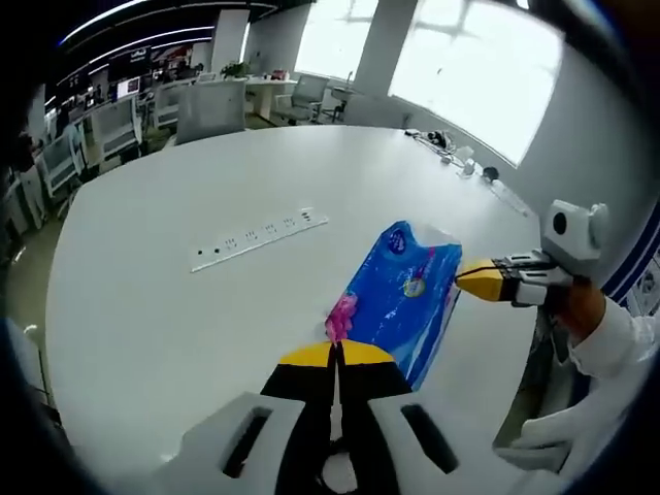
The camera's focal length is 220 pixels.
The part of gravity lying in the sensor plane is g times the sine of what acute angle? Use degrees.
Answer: 44
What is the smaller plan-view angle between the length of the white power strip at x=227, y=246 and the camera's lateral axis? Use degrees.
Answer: 38
